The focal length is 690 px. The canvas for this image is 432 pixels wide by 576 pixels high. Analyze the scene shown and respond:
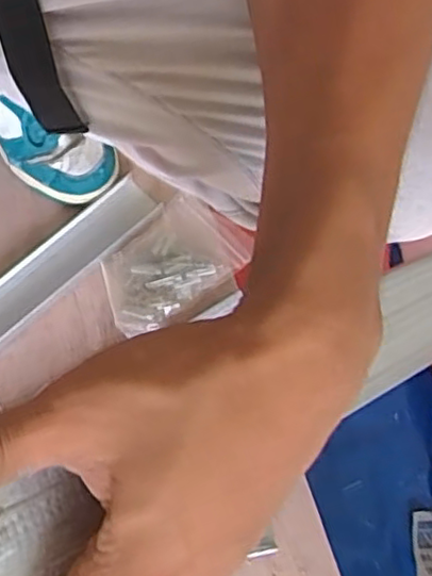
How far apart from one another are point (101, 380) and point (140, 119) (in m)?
0.194

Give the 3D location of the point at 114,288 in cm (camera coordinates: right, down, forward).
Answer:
(-9.8, 0.0, 65.5)

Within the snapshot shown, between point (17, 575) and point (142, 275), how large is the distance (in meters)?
0.455

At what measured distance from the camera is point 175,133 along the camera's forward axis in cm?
34.6

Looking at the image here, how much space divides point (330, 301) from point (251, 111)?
143 mm

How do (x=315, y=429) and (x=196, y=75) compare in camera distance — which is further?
(x=196, y=75)

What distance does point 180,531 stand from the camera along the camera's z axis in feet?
0.652

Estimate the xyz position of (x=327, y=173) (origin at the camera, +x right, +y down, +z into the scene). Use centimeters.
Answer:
(3.3, -3.5, 21.1)

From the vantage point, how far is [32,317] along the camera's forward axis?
64.7 cm

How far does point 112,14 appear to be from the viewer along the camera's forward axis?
32.3 centimetres

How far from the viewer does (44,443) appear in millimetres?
193

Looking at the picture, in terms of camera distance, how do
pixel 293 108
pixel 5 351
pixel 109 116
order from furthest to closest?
pixel 5 351
pixel 109 116
pixel 293 108

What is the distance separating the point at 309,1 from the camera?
9.56 inches

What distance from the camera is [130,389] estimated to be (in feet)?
0.639

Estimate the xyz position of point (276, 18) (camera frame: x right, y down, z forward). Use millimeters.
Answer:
(22, -100, 256)

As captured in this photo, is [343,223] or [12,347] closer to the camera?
[343,223]

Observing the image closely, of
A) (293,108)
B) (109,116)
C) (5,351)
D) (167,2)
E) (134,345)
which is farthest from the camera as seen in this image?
(5,351)

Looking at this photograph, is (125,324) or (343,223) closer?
(343,223)

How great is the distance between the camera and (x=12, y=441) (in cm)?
19.1

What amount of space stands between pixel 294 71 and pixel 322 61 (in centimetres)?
1.4

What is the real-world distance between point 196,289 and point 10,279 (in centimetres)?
18.2

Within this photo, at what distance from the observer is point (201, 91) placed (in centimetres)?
32.2

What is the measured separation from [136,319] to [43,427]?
1.495ft
